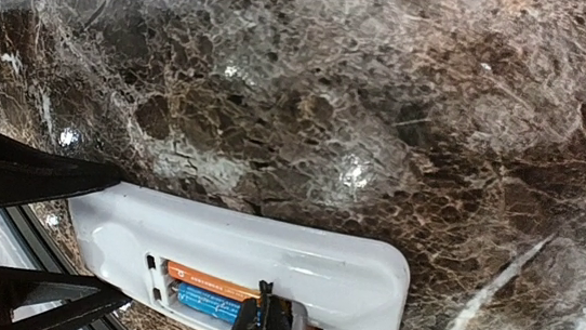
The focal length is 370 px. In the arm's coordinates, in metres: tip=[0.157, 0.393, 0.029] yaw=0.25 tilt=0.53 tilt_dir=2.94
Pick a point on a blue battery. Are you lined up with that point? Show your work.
Blue battery: pixel (222, 307)
Where the gripper would land: (290, 274)
Gap right in the image ≈ -0.015 m
Gap up in the image ≈ -0.007 m
Image right, in the arm's axes = (cos(yaw), sin(yaw)) = (cos(0.25), sin(0.25)) = (0.969, 0.247)
Image up, in the arm's axes = (-sin(yaw), cos(yaw)) = (-0.247, 0.969)
Move = gap right × image right + gap up × image up = -0.015 × (0.969, 0.247) + (-0.007) × (-0.247, 0.969) = (-0.013, -0.010) m
Target = tip + move = (0.157, 0.393) + (-0.013, -0.010) = (0.144, 0.383) m
Length of the move = √((-0.013)² + (-0.010)²) = 0.016 m
Lined up (within 0.02 m)? 0.016 < 0.02, so yes
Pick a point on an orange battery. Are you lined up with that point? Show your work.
Orange battery: pixel (184, 274)
Where the gripper would land: (290, 274)
Gap right in the image ≈ -0.029 m
Gap up in the image ≈ 0.001 m
Image right, in the arm's axes = (cos(yaw), sin(yaw)) = (cos(0.25), sin(0.25)) = (0.969, 0.247)
Image up, in the arm's axes = (-sin(yaw), cos(yaw)) = (-0.247, 0.969)
Move = gap right × image right + gap up × image up = -0.029 × (0.969, 0.247) + 0.001 × (-0.247, 0.969) = (-0.028, -0.006) m
Target = tip + move = (0.157, 0.393) + (-0.028, -0.006) = (0.129, 0.387) m
Length of the move = √((-0.028)² + (-0.006)²) = 0.029 m
Lined up (within 0.02 m)? 0.029 ≥ 0.02, so no
